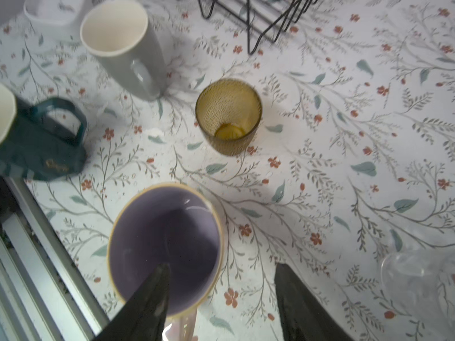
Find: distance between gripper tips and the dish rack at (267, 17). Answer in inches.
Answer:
Approximately 16.0 inches.
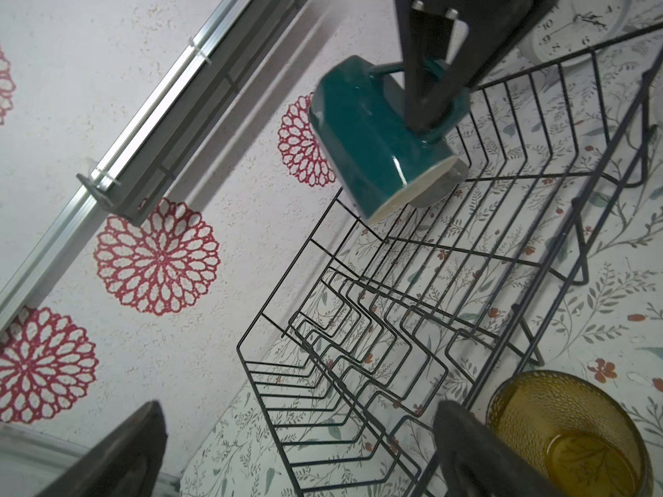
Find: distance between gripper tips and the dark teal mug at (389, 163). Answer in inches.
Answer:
Approximately 5.8 inches.
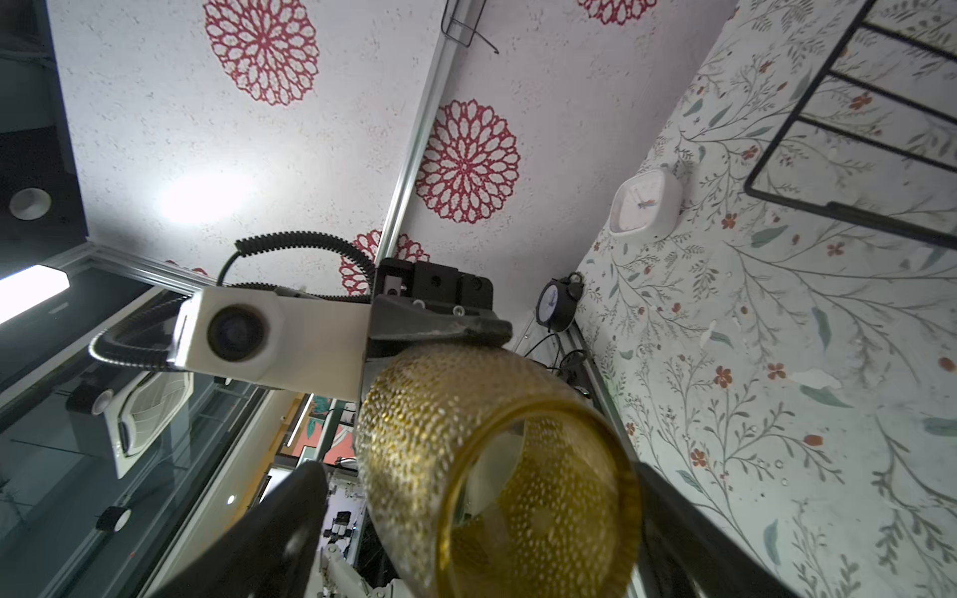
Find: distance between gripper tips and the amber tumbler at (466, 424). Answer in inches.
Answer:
Approximately 1.3 inches.
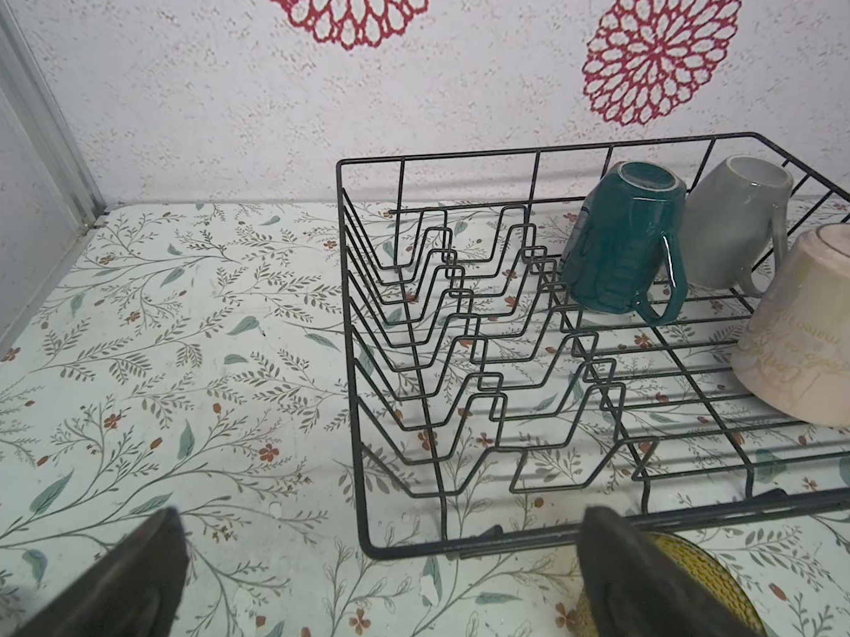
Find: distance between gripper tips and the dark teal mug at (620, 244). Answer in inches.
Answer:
Approximately 13.0 inches.
